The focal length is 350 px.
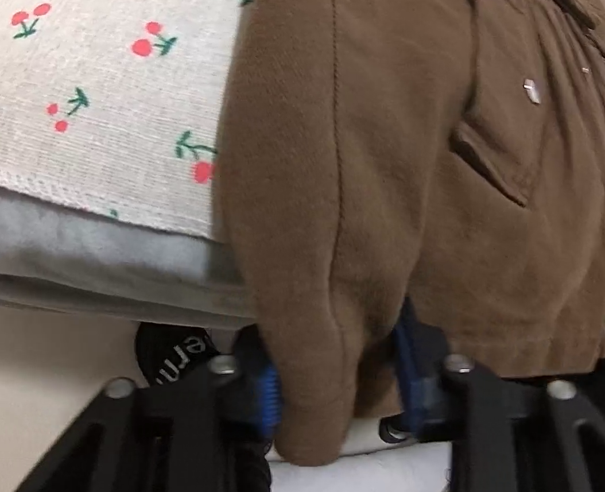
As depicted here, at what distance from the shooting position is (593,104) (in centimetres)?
19.2

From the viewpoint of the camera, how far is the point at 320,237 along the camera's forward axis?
79mm

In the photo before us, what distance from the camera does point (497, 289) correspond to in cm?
12.5

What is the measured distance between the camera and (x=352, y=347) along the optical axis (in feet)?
0.289

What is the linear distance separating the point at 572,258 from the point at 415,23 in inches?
5.55

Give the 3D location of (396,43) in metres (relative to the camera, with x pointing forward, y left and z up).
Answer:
(0.099, -0.030, 0.066)

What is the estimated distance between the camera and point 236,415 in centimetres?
6.9

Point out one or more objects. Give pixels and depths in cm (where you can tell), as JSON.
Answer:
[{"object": "cherry-print blanket", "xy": [68, 19]}, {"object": "hem", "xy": [555, 361], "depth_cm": 15.6}, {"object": "brown corduroy jacket", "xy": [441, 123], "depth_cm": 10.9}, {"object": "grey sheet", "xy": [39, 243]}]

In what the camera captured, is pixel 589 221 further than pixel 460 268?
Yes

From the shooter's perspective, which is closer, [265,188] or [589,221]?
[265,188]

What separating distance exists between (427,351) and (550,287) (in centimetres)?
10.1

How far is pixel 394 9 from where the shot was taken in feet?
0.332

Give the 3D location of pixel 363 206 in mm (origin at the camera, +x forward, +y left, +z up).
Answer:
(83, -14, 9)

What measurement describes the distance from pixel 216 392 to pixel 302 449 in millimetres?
40

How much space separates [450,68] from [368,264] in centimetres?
8.5

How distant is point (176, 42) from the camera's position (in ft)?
0.275

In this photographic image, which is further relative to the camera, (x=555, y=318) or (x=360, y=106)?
(x=555, y=318)

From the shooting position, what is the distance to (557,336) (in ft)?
0.506
